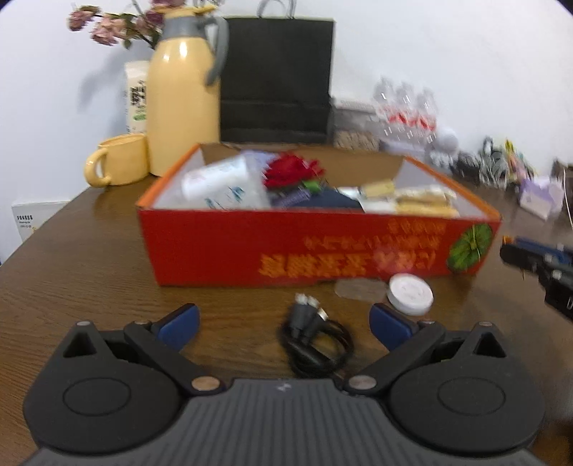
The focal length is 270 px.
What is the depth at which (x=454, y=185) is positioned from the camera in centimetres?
27.8

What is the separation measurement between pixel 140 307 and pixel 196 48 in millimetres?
399

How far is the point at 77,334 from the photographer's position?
0.070 meters

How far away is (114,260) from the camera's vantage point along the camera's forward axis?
227mm

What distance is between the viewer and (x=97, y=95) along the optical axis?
1.777 ft

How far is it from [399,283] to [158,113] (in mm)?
427

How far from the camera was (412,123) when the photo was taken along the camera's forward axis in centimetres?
58.5

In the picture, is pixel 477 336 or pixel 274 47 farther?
pixel 274 47

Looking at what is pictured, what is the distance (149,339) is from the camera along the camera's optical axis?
0.255 feet

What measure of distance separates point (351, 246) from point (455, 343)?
0.122 meters

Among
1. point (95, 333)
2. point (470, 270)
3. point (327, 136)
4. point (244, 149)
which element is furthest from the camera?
point (327, 136)

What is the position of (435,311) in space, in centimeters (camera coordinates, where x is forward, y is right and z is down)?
(19.5, 12.7, 6.1)

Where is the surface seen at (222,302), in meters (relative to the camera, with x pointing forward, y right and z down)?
(0.195, -0.047, 0.048)

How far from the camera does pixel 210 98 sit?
1.296ft

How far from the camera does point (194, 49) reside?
1.113ft

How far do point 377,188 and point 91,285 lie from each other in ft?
0.960

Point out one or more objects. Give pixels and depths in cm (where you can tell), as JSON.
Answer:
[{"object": "white round cap", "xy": [410, 294], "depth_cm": 20.0}, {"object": "red cardboard box", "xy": [315, 247], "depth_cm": 19.2}, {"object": "coiled black USB cable", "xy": [313, 341]}, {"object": "yellow mug", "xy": [118, 161], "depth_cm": 38.0}]

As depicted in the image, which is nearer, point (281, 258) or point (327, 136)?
point (281, 258)
